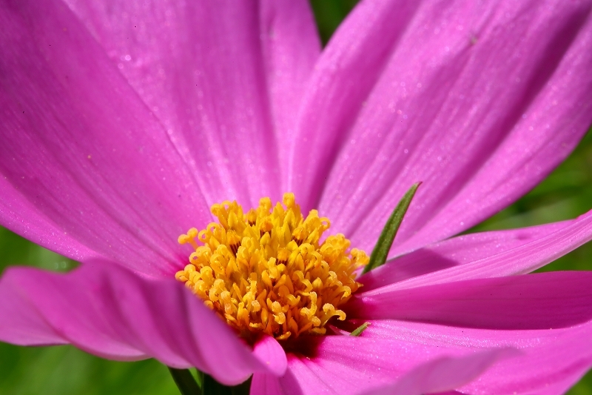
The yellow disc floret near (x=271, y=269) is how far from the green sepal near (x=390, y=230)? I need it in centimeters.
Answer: 0.9 centimetres.
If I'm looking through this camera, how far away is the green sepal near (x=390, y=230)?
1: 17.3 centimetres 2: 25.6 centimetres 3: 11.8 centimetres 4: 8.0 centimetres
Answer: 4: 8.0 centimetres
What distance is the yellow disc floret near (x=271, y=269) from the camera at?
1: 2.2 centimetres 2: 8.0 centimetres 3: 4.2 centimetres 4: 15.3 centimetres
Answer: 2: 8.0 centimetres
